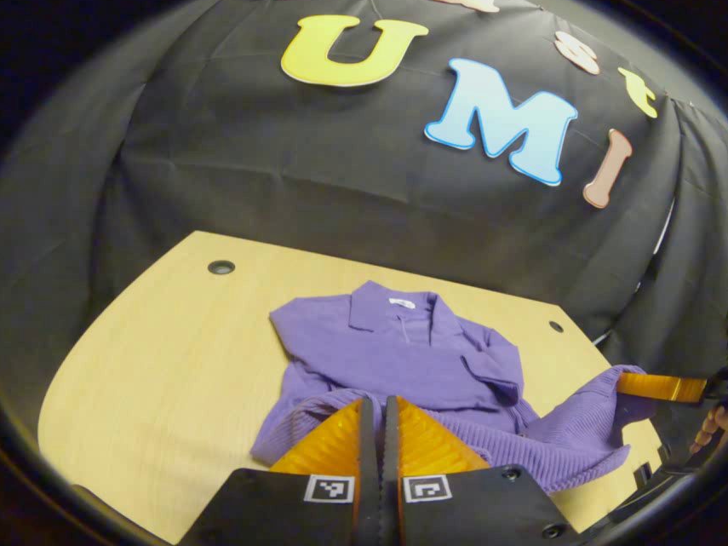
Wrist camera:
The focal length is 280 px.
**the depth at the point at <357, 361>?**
38.7 cm

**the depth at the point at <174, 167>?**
62.9 cm

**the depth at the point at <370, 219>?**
70.8 cm

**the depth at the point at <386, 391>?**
33.3 cm

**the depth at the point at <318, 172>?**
65.1 cm

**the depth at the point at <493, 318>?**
65.0 cm

